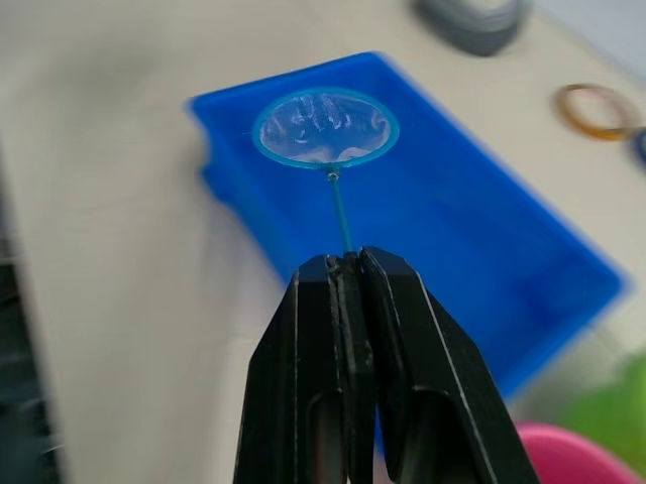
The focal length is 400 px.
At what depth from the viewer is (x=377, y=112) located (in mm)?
209

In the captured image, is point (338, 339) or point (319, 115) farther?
point (319, 115)

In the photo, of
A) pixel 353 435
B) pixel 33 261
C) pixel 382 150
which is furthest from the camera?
pixel 33 261

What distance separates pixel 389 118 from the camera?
0.206 m

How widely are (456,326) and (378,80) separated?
0.326 meters

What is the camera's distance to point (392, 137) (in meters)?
0.202

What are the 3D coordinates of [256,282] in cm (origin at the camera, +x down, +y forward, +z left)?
(3.3, 30.1, 5.1)

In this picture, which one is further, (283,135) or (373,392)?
(283,135)

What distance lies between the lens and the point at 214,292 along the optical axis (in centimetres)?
29.4

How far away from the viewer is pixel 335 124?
20.9cm

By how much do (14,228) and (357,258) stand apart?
328 mm

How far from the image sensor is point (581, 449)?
0.195m

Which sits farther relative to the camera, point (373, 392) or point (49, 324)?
point (49, 324)

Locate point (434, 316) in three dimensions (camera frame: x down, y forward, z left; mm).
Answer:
(13, 66, -19)

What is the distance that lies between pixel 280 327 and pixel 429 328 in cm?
2.4

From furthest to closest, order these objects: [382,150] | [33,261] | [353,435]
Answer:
1. [33,261]
2. [382,150]
3. [353,435]

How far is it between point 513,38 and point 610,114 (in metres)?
0.164

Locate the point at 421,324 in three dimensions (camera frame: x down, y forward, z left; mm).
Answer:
(14, 64, -16)

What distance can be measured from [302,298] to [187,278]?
24.9 centimetres

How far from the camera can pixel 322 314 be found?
6.5 centimetres

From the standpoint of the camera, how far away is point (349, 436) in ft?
0.200

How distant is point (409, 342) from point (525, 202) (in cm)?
26.9

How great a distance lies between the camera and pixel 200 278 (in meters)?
0.298
